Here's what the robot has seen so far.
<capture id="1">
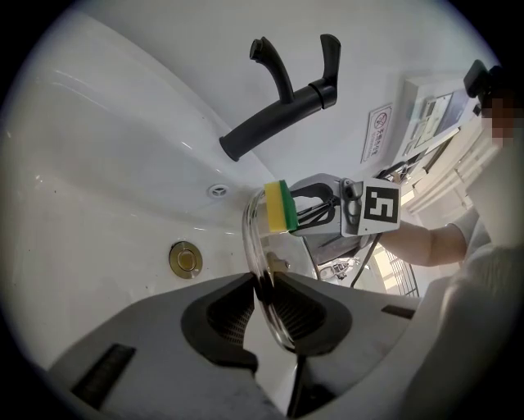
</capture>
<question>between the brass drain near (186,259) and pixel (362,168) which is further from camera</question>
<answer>pixel (362,168)</answer>
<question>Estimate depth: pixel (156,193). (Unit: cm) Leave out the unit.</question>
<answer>12.8</answer>
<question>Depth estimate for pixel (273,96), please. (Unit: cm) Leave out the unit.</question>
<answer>18.5</answer>
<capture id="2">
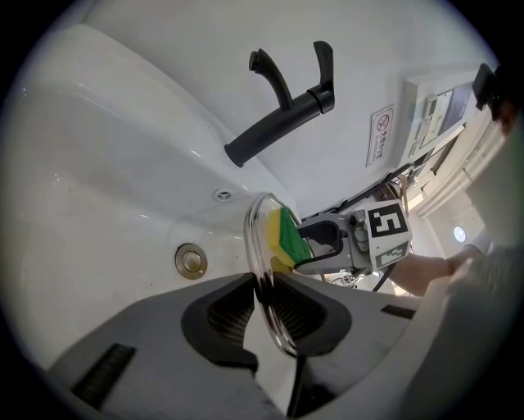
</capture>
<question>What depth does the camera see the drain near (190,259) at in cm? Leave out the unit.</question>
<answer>17.9</answer>
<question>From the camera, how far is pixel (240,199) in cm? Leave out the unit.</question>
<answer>20.3</answer>
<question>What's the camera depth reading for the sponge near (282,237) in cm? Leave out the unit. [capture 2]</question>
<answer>16.9</answer>
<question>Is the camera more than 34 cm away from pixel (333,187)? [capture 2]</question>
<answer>Yes.</answer>
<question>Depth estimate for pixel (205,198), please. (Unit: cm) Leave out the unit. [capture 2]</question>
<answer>17.4</answer>
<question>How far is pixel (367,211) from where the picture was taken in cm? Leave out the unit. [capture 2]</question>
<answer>16.3</answer>
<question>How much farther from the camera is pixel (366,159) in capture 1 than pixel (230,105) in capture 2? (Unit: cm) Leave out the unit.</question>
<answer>24.1</answer>
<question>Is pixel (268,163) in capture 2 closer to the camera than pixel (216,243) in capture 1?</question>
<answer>No.</answer>
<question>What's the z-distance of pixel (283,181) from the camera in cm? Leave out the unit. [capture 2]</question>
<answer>38.9</answer>
